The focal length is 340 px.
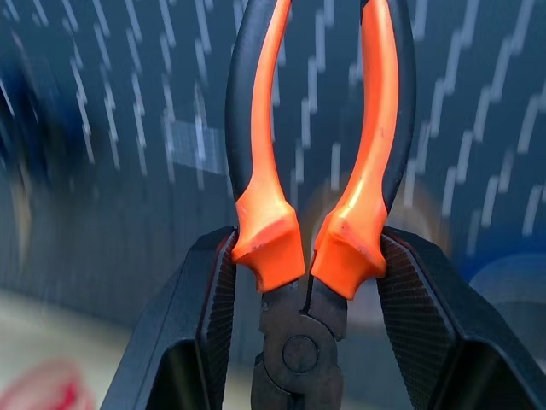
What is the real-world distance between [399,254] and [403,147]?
0.092 feet

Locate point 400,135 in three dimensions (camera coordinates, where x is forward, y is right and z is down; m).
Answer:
(0.087, 0.034, -0.017)

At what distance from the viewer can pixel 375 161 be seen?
0.09 metres

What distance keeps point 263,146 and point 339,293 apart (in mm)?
42

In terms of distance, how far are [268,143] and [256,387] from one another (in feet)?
0.20

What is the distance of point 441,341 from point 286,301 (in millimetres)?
36

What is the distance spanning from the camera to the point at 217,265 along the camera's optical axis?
7.8cm

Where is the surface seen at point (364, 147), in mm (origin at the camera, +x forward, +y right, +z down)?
(89, 25, -15)

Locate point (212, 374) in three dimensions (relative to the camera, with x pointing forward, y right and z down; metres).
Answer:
(0.064, -0.011, 0.033)

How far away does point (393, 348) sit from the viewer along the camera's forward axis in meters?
0.09

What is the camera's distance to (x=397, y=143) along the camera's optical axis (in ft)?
0.28

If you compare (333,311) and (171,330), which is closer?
(171,330)

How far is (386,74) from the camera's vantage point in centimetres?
8.4

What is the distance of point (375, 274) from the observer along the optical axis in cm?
8.6

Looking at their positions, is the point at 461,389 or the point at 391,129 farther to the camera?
the point at 391,129

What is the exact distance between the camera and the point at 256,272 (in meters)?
0.09

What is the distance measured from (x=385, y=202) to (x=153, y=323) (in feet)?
0.20

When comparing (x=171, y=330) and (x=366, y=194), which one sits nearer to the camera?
(x=171, y=330)

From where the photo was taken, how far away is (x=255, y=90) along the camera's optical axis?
86mm

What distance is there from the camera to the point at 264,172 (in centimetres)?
8.5
